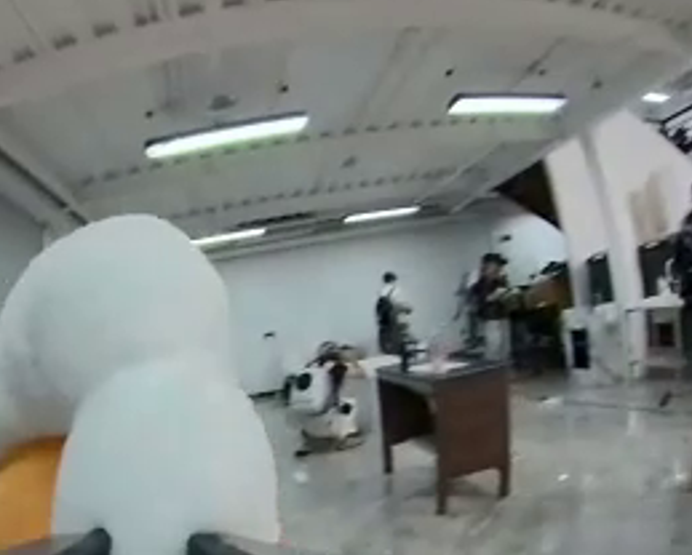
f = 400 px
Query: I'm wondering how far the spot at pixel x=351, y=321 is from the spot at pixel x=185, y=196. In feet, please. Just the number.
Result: 7.5
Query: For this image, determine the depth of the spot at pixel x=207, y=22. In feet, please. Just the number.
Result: 6.3
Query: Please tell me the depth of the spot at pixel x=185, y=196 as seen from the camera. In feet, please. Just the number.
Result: 13.4
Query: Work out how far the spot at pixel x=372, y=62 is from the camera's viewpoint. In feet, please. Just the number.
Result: 9.7
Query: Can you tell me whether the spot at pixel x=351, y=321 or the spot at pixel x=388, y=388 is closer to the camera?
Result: spot at pixel x=388, y=388
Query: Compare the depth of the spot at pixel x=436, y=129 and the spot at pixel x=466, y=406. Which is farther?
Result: spot at pixel x=436, y=129
